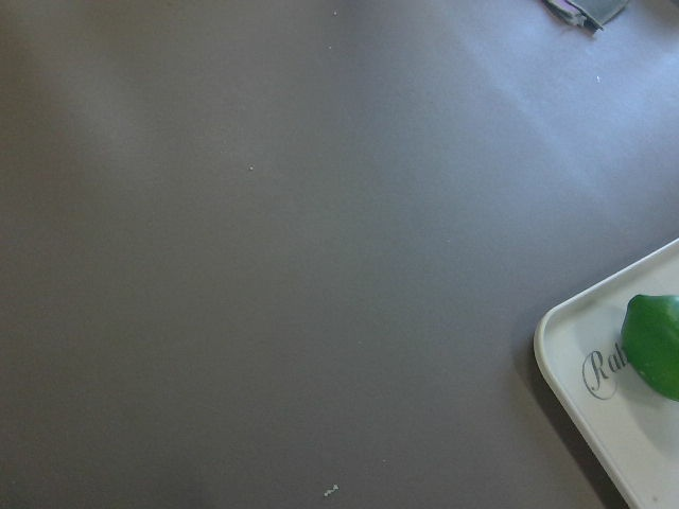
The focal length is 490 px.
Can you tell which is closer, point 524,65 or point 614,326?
point 614,326

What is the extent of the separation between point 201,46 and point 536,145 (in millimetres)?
274

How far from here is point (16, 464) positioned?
21.0cm

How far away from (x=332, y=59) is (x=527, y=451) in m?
0.309

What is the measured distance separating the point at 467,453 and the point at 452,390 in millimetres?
34

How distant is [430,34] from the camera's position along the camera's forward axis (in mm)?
443

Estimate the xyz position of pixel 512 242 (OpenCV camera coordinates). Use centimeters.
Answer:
(12.2, -1.1, 34.8)

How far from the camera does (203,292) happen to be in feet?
0.885

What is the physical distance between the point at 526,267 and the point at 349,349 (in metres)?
0.146

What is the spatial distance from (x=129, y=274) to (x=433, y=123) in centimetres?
25.0

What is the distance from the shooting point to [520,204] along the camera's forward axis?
1.209 feet

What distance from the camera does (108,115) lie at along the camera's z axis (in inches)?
12.16

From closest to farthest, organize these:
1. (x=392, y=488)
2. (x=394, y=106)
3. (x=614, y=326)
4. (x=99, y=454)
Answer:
(x=99, y=454), (x=392, y=488), (x=614, y=326), (x=394, y=106)

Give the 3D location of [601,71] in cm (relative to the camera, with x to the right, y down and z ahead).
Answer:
(26.0, -18.6, 49.1)

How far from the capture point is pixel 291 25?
1.303 ft

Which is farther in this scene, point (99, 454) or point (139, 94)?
point (139, 94)

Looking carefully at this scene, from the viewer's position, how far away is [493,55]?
0.454 m

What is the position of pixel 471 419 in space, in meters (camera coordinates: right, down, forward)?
(0.074, 0.091, 0.276)

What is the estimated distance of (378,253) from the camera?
313 millimetres

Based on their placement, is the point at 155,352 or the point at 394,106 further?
the point at 394,106

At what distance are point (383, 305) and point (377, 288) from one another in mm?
11

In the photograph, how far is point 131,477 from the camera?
0.719 feet

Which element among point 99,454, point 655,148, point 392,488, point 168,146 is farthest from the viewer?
point 655,148
